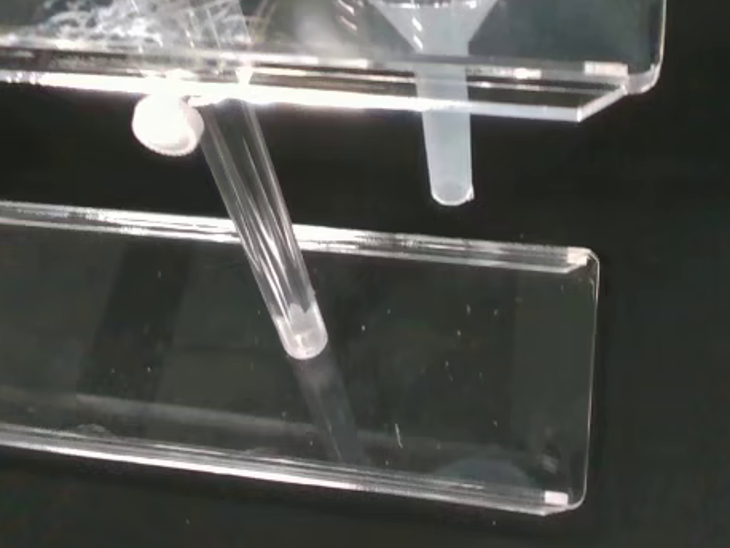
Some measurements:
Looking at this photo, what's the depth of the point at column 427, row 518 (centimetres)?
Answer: 30.2 cm from the camera.
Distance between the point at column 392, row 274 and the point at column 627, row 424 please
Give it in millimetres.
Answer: That's roughly 95 mm.
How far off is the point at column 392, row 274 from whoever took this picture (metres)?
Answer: Somewhere near 0.349 m.
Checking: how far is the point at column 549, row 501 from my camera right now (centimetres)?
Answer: 29.9 cm or so.
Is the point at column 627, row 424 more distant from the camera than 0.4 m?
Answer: no
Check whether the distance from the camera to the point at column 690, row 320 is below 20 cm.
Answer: no
